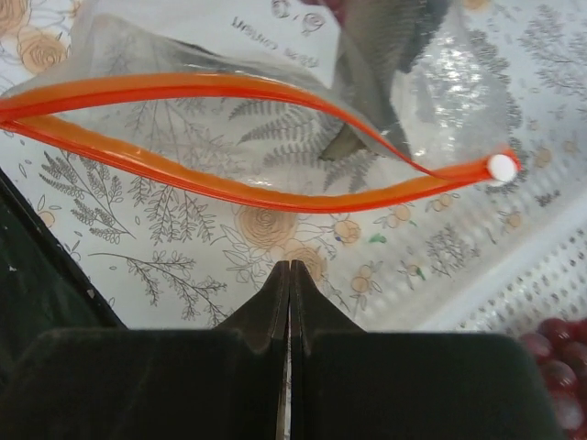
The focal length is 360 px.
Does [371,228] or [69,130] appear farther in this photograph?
[371,228]

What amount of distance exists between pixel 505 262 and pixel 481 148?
0.090 meters

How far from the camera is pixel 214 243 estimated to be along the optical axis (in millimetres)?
239

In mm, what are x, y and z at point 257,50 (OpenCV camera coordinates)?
(-25, -117, 242)

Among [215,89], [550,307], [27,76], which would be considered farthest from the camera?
[550,307]

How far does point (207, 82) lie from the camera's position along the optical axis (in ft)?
0.430

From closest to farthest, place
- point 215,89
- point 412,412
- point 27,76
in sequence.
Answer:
point 412,412 < point 215,89 < point 27,76

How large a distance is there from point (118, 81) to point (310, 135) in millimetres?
147

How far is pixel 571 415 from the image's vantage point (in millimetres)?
194

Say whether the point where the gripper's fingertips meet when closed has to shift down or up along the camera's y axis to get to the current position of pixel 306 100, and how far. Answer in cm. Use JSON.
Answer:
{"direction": "up", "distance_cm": 7.3}

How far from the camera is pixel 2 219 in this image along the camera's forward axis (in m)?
0.221

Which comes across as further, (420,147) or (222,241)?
(420,147)

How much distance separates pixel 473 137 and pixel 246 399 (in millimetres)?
286

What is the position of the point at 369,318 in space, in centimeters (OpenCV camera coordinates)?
(5.4, 6.7, 25.6)

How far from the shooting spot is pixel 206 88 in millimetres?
132

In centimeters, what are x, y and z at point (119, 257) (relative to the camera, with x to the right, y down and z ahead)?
(-11.1, 2.1, 22.9)

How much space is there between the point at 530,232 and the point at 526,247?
0.040 ft

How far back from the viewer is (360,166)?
25.8cm

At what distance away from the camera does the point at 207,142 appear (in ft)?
0.788

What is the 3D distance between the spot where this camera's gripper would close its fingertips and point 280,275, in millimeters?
26

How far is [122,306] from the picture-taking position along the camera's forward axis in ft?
0.748

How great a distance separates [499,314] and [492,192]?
9.4 cm

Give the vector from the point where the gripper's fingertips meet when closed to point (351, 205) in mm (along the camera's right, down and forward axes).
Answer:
(35, -30, 60)

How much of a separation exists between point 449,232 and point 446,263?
0.077 ft

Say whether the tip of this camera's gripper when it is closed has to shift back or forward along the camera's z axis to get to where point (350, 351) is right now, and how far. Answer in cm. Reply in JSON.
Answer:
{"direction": "back", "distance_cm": 11.7}

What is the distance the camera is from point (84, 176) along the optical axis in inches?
8.92
